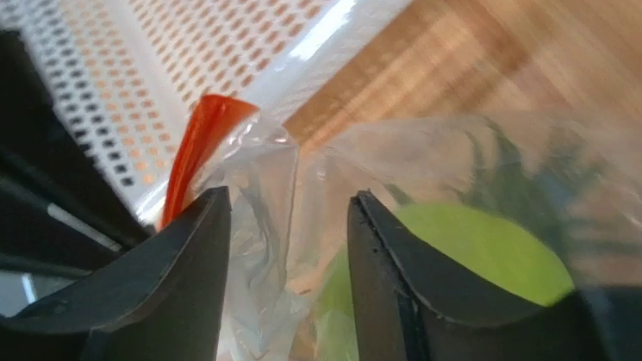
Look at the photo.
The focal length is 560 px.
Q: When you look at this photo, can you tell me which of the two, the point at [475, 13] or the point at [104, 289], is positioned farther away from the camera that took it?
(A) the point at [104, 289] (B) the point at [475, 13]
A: (B)
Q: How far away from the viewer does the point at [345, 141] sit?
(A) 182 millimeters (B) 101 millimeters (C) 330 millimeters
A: (C)
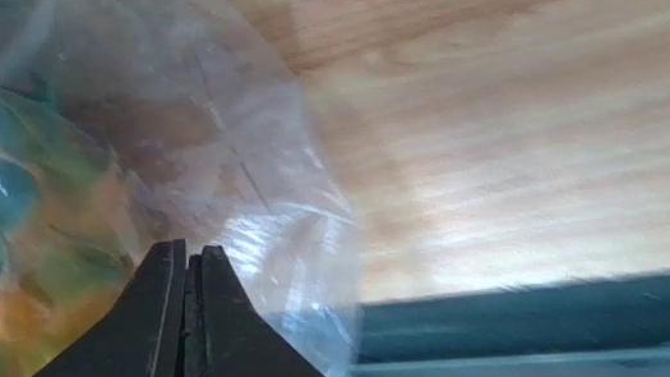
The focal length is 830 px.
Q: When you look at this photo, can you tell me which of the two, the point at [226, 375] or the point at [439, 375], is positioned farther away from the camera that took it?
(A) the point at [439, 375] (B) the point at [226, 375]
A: (A)
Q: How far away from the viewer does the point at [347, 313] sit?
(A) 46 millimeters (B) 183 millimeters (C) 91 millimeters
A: (B)
